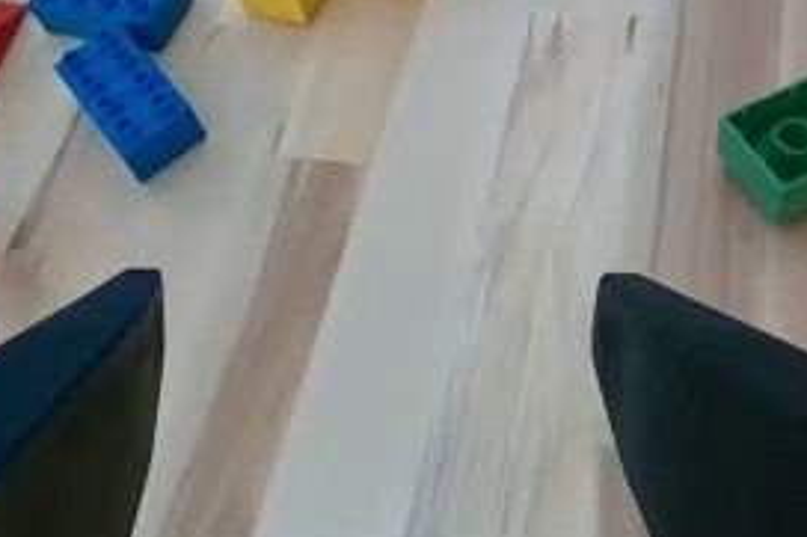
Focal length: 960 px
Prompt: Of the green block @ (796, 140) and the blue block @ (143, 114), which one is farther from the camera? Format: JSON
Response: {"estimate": "blue block"}

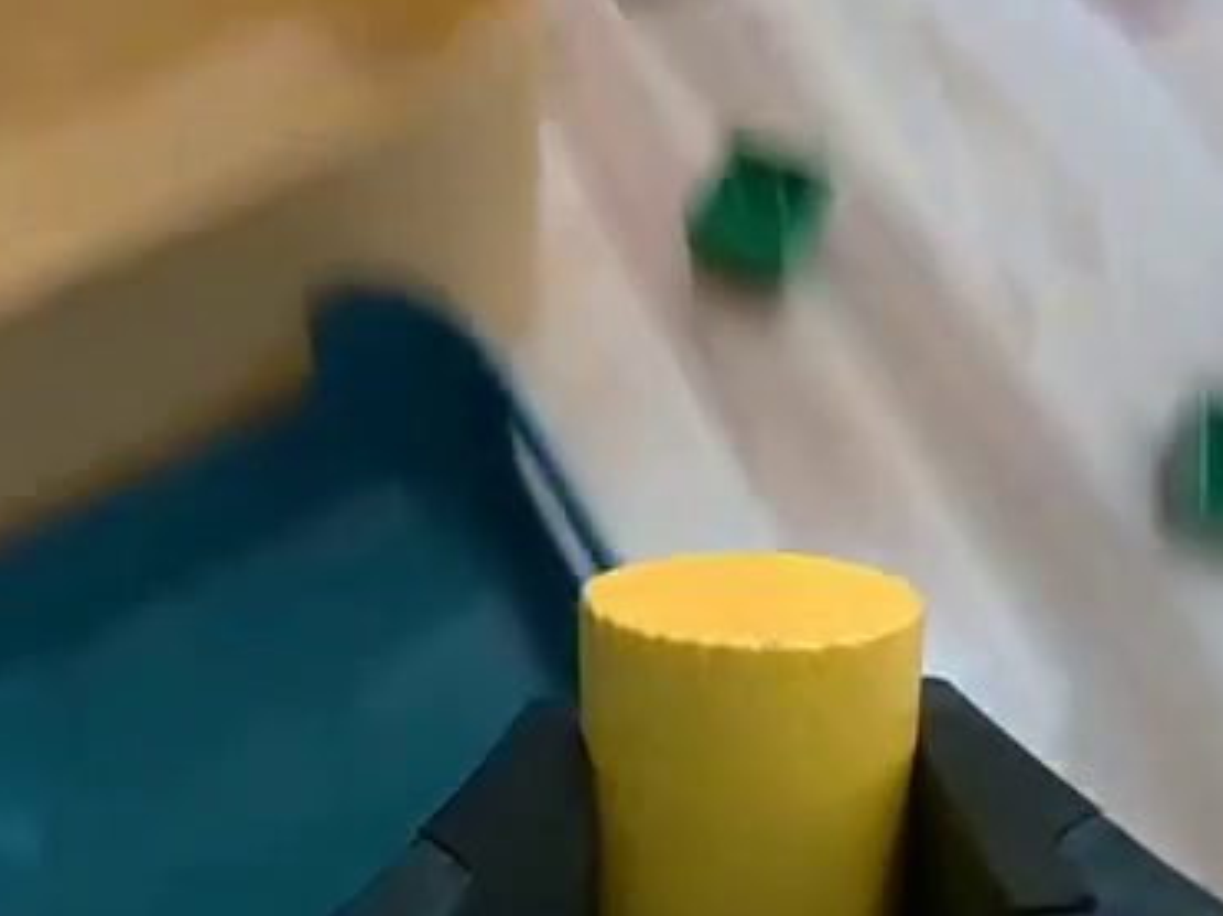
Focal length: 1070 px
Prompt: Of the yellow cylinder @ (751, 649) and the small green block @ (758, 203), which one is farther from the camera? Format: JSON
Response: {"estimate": "small green block"}

